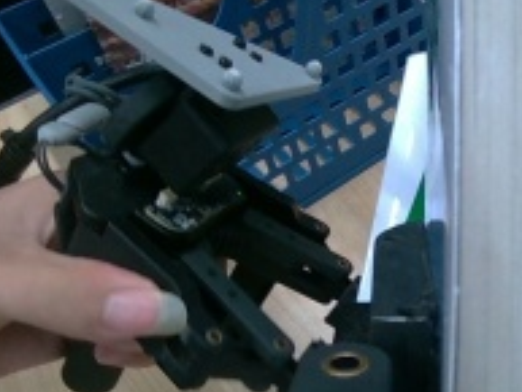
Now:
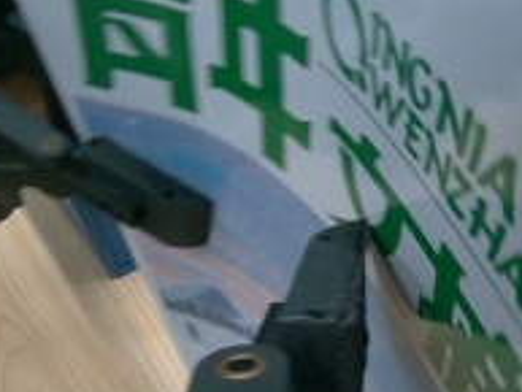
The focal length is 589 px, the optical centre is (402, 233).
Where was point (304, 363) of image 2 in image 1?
on the gripper
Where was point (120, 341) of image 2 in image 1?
hidden
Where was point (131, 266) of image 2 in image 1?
hidden
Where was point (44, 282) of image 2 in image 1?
hidden
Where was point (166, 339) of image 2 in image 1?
hidden
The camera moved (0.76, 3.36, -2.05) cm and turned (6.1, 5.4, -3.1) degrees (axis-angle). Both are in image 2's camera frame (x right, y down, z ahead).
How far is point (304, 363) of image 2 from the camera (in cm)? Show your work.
In image 1: it moves with the camera, so can't triangulate
Depth by eye ~ 7.5 cm
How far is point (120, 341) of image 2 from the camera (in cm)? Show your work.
In image 1: hidden, so can't triangulate
Depth by eye ~ 32.4 cm
